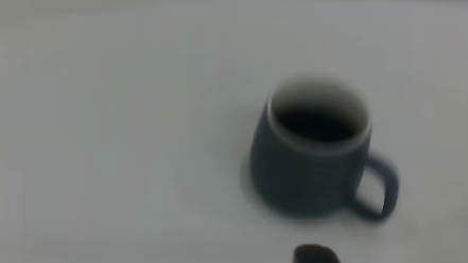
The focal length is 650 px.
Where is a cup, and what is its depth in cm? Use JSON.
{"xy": [314, 151], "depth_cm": 47.2}
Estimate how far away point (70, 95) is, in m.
0.62
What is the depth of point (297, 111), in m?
0.54
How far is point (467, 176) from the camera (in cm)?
57.4
